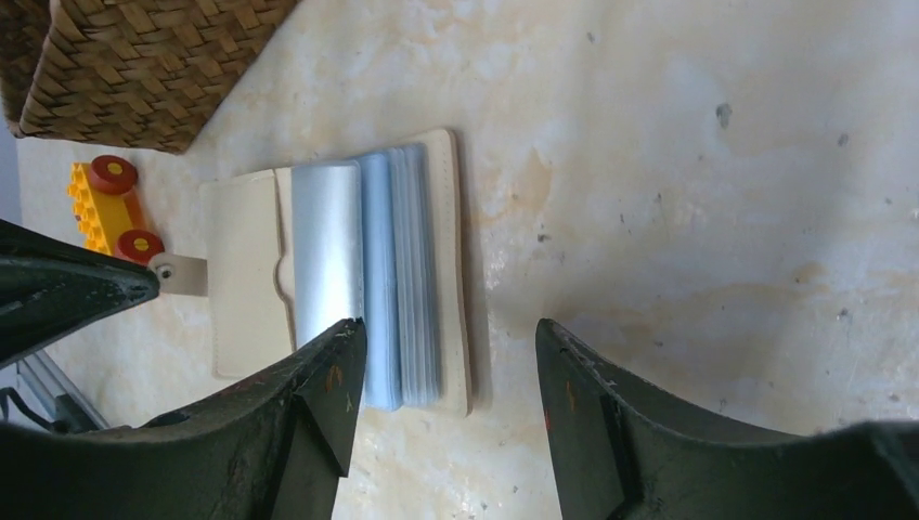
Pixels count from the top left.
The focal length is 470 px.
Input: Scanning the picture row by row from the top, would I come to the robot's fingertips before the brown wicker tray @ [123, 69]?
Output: No.
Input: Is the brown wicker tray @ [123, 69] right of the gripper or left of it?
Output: It's left for the brown wicker tray @ [123, 69].
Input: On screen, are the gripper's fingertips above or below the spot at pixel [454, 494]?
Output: In the photo, the gripper's fingertips are above the spot at pixel [454, 494].
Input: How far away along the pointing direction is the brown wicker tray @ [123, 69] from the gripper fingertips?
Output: 4.9 in forward.
